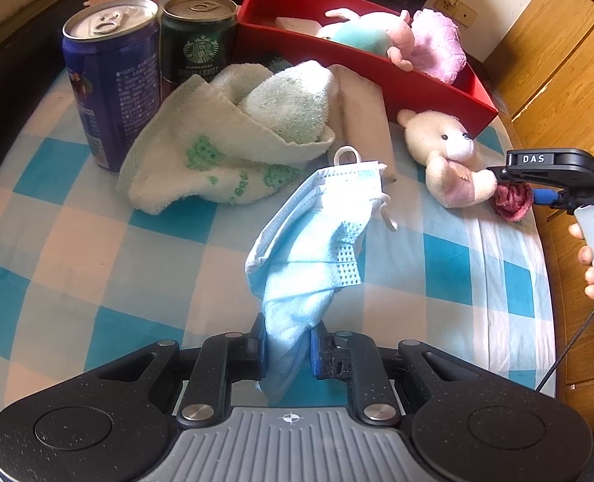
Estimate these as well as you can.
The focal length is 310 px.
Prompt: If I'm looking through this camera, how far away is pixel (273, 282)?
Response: That's 0.122 m.

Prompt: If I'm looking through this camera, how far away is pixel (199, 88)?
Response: That's 0.179 m.

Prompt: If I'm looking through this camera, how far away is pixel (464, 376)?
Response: That's 0.073 m.

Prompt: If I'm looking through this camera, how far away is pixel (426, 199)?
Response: That's 0.258 m.

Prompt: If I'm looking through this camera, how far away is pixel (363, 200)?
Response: That's 0.126 m.

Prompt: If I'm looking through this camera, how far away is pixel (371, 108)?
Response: That's 0.229 m.

